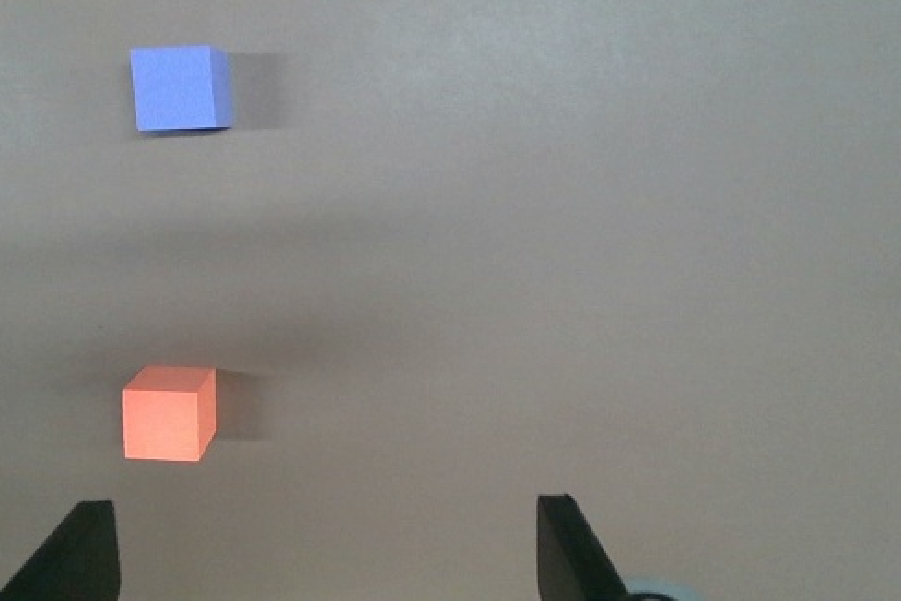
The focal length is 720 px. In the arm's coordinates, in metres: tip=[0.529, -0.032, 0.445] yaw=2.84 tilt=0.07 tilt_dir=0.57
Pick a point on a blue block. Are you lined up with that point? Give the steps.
Blue block: pixel (179, 82)
Going straight down, the gripper lands at: (381, 230)
Offset right in the picture ~ -0.147 m
Offset up in the picture ~ 0.121 m
Picture right, in the arm's axes = (cos(yaw), sin(yaw)) = (cos(2.84), sin(2.84)) = (-0.955, 0.297)
Picture up, in the arm's axes = (-sin(yaw), cos(yaw)) = (-0.297, -0.955)
Move = offset right * picture right + offset up * picture up = -0.147 * (-0.955, 0.297) + 0.121 * (-0.297, -0.955) = (0.104, -0.159) m
New position = tip + move = (0.529, -0.032) + (0.104, -0.159) = (0.633, -0.191) m
Length of the move = sqrt(0.104**2 + (-0.159)**2) = 0.190 m
Lined up (within 0.02 m)? 0.190 >= 0.02, so no
